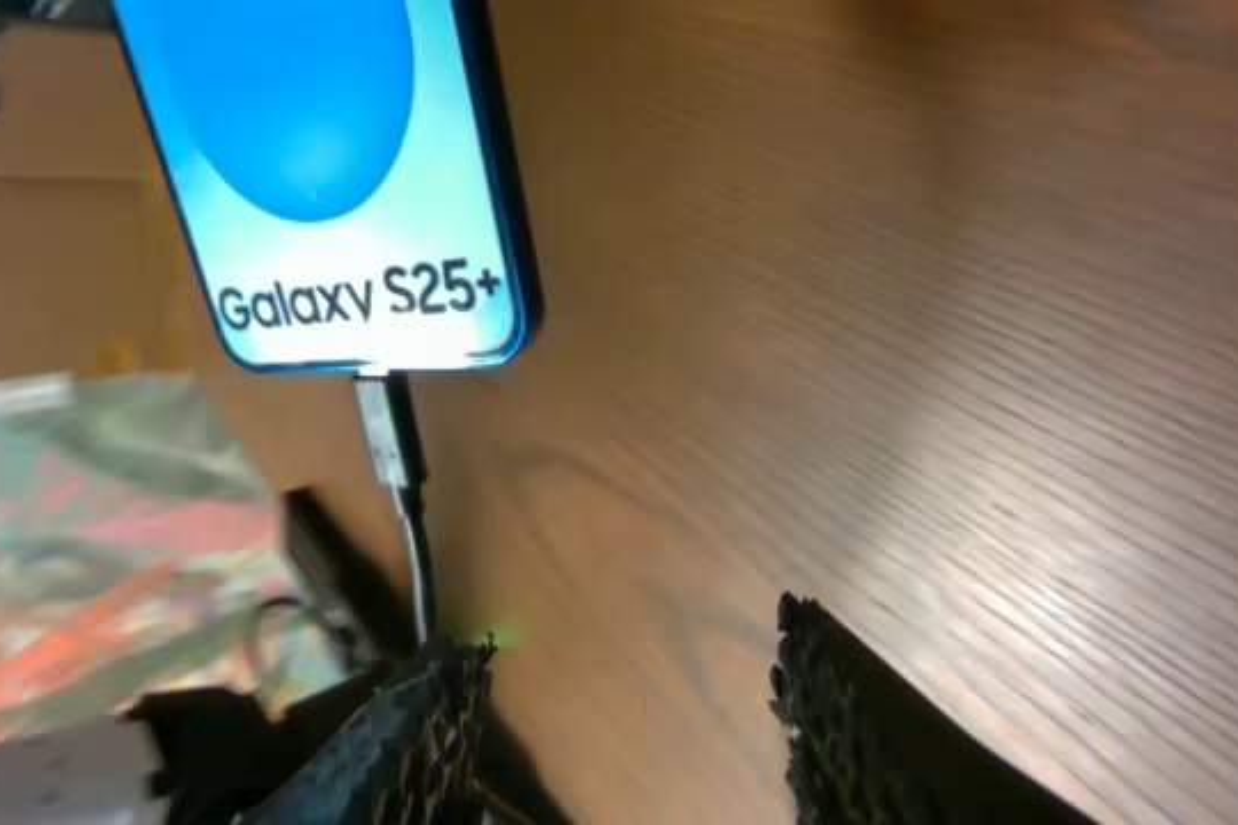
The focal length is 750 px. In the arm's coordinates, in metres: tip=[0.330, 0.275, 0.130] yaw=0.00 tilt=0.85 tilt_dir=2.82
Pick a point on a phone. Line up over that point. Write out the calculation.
Phone: at (326, 111)
Where the gripper would land: (1007, 480)
Gap right in the picture: about -0.058 m
Gap up in the picture: about 0.076 m
Picture right, in the arm's axes = (cos(yaw), sin(yaw)) = (cos(0.00), sin(0.00)) = (1.000, 0.000)
Picture up, in the arm's axes = (-sin(yaw), cos(yaw)) = (0.000, 1.000)
Move = gap right * picture right + gap up * picture up = -0.058 * (1.000, 0.000) + 0.076 * (0.000, 1.000) = (-0.058, 0.076) m
Target = tip + move = (0.330, 0.275) + (-0.058, 0.076) = (0.272, 0.351) m
Distance to move = sqrt((-0.058)^2 + 0.076^2) = 0.096 m
Lined up before the move (within 0.02 m)? 0.096 >= 0.02, so no
